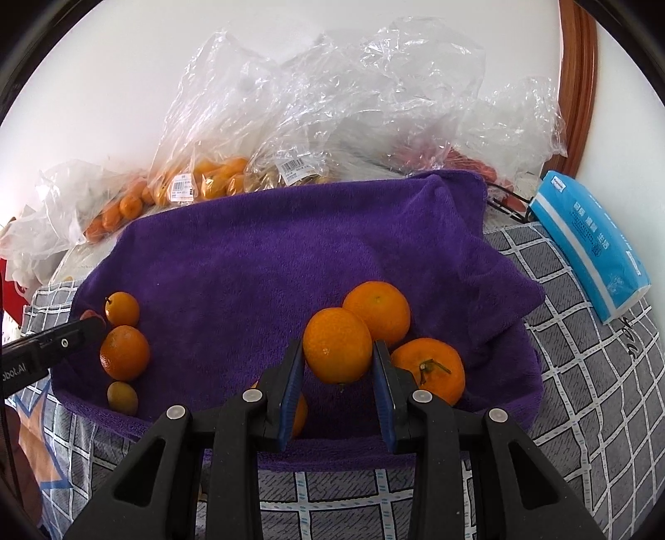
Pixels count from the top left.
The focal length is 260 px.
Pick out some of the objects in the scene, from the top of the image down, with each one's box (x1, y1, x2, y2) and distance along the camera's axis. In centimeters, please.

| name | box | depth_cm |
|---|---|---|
| clear plastic bag | [248, 18, 484, 191] | 18.7 |
| clear plastic bag | [149, 32, 283, 206] | 23.6 |
| clear plastic bag | [444, 78, 566, 190] | 24.8 |
| purple towel | [52, 171, 544, 471] | 18.7 |

